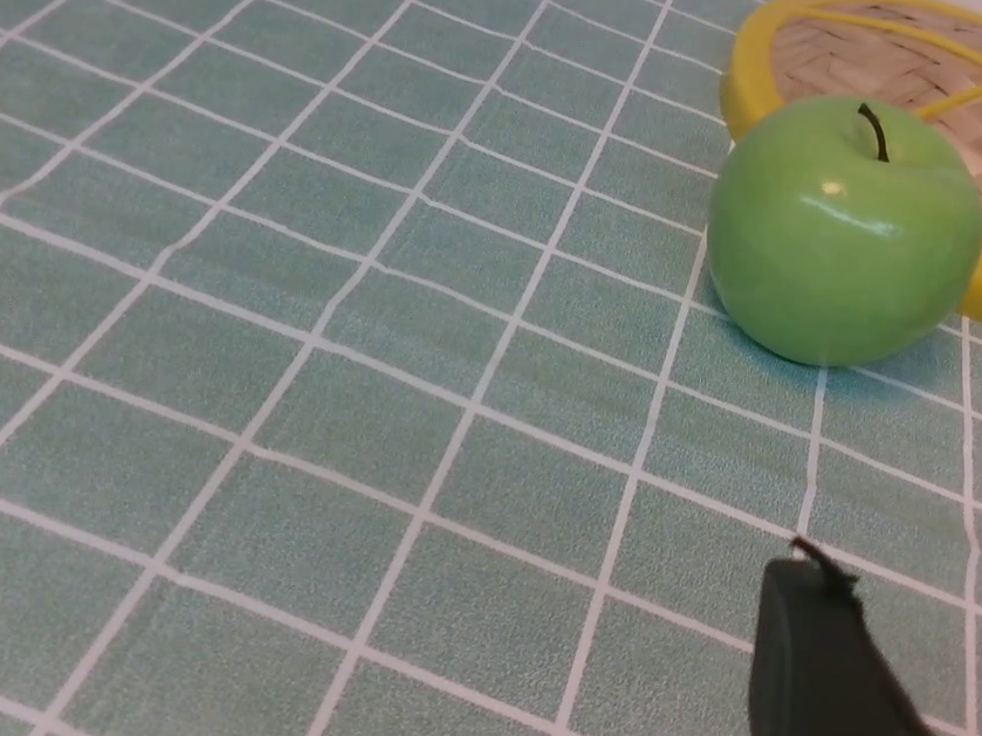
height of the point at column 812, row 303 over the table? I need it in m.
0.033
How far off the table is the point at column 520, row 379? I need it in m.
0.000
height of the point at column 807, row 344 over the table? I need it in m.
0.017
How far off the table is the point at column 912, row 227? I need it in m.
0.059
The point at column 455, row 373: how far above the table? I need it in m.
0.000
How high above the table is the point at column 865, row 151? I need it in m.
0.066
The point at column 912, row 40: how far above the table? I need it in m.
0.033
